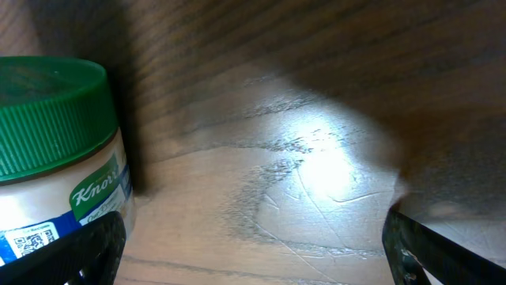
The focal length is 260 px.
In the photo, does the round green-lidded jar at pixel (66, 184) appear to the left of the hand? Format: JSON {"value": true}
